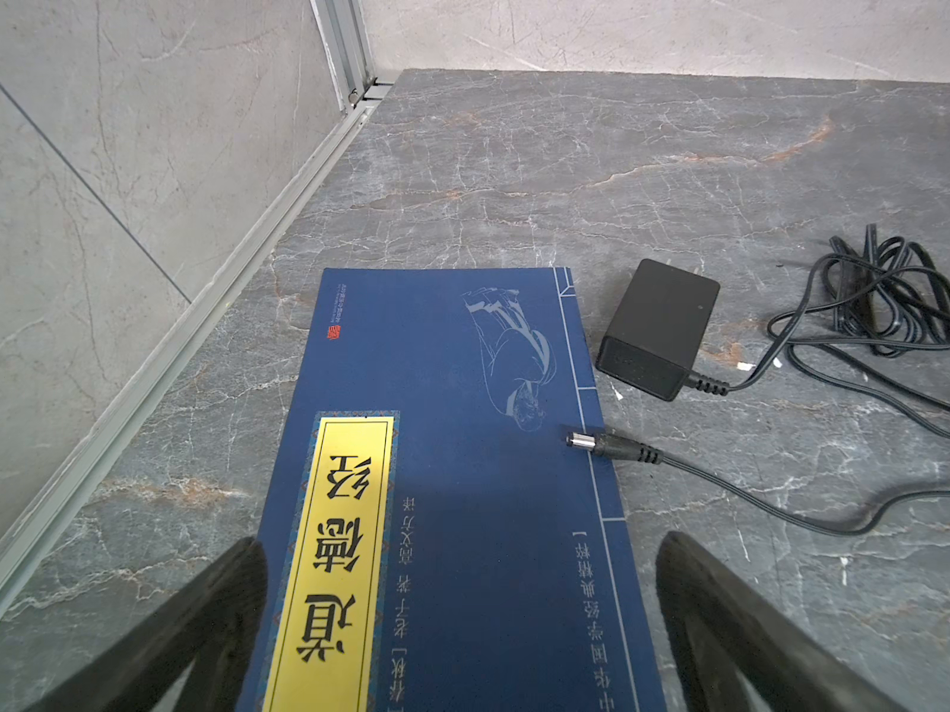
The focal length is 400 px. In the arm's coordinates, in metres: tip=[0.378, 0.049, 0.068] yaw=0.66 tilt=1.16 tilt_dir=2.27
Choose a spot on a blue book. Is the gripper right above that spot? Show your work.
Blue book: at (448, 493)
Spot straight below the gripper: (468, 600)
Offset right in the picture: about -0.007 m
Offset up in the picture: about 0.032 m
Picture right, in the arm's axes = (cos(yaw), sin(yaw)) = (cos(0.66), sin(0.66)) = (0.790, 0.613)
Picture up, in the arm's axes = (-sin(yaw), cos(yaw)) = (-0.613, 0.790)
Move = offset right * picture right + offset up * picture up = -0.007 * (0.790, 0.613) + 0.032 * (-0.613, 0.790) = (-0.025, 0.021) m
Goal = tip + move = (0.378, 0.049) + (-0.025, 0.021) = (0.353, 0.070) m
Distance to move = sqrt((-0.025)^2 + 0.021^2) = 0.033 m
Lined up (within 0.02 m)? 0.033 >= 0.02, so no
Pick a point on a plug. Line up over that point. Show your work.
Plug: at (585, 443)
Spot straight below the gripper: (468, 600)
Offset right in the picture: about 0.046 m
Offset up in the picture: about 0.046 m
Picture right, in the arm's axes = (cos(yaw), sin(yaw)) = (cos(0.66), sin(0.66)) = (0.790, 0.613)
Picture up, in the arm's axes = (-sin(yaw), cos(yaw)) = (-0.613, 0.790)
Move = offset right * picture right + offset up * picture up = 0.046 * (0.790, 0.613) + 0.046 * (-0.613, 0.790) = (0.008, 0.065) m
Goal = tip + move = (0.378, 0.049) + (0.008, 0.065) = (0.386, 0.114) m
Distance to move = sqrt(0.008^2 + 0.065^2) = 0.065 m
Lined up already (within 0.02 m)? 0.065 >= 0.02, so no
